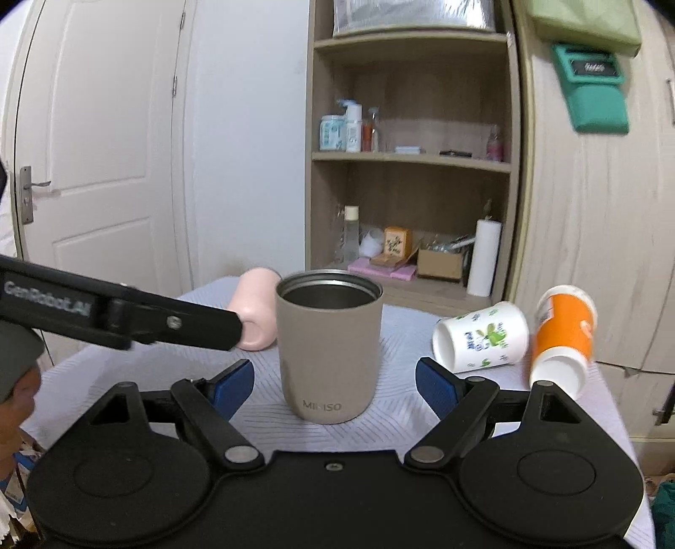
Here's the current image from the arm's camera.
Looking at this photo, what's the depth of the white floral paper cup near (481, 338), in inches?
10.6

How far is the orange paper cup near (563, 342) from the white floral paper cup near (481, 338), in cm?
8.5

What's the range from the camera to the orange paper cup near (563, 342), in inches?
9.3

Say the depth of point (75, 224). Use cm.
87.8

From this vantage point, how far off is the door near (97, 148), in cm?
87.3

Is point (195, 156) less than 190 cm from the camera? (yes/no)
Yes

